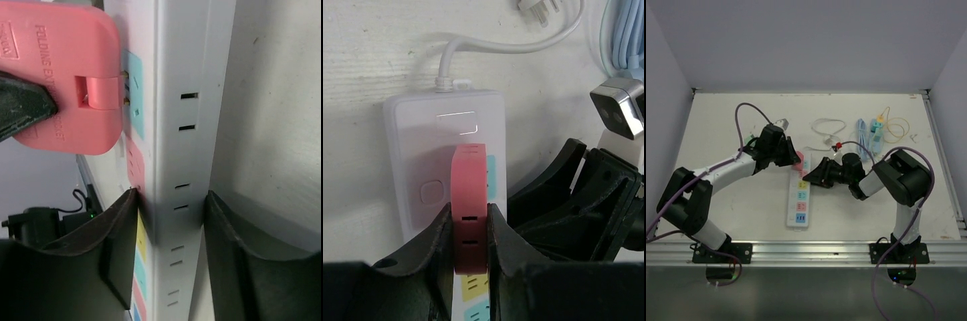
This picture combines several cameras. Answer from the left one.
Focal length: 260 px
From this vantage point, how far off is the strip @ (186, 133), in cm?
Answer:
10.5cm
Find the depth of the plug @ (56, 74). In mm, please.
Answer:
112mm
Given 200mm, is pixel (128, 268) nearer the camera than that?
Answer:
yes
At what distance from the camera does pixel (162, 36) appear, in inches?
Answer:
3.3in
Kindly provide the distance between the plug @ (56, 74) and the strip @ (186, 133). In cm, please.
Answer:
6.0cm
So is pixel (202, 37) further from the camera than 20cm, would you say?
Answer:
no
